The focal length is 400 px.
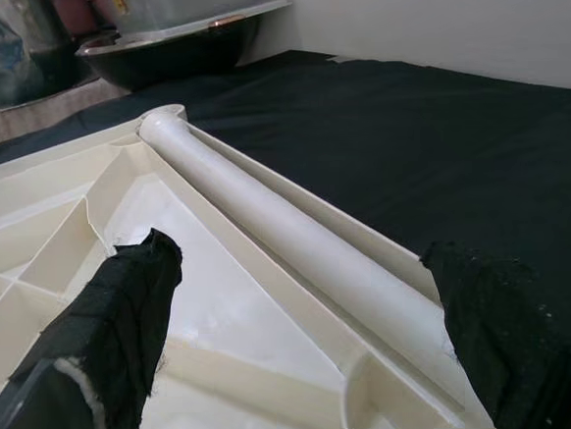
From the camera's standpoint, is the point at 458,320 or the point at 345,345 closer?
the point at 458,320

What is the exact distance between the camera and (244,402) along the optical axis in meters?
0.16

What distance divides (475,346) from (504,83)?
45.1 cm

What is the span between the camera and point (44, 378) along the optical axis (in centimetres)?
5.4

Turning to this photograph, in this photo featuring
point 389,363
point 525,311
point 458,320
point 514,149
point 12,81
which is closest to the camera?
point 525,311

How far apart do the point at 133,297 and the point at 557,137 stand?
35.9 cm

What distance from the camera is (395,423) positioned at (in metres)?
0.14

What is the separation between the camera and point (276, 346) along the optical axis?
0.17m

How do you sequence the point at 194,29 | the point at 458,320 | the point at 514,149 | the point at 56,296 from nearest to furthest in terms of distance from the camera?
the point at 458,320 < the point at 56,296 < the point at 514,149 < the point at 194,29

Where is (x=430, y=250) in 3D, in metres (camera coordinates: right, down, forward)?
(0.037, 0.009, 0.104)

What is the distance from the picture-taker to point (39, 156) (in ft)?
1.14

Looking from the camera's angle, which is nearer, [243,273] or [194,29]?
[243,273]

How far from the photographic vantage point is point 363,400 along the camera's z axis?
148 millimetres

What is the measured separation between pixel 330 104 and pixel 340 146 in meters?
0.12

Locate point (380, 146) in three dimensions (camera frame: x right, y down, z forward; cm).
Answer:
(8.5, -6.1, 36.1)

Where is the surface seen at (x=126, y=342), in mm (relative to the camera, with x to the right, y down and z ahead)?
(-28, 22, 69)

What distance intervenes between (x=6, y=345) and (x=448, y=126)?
370 millimetres

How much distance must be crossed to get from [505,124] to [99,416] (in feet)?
1.28

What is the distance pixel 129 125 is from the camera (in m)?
0.39

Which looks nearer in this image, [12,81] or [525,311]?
[525,311]

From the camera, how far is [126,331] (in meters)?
0.07

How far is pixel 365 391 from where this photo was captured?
14.9cm

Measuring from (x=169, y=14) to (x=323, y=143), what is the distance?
41.9cm
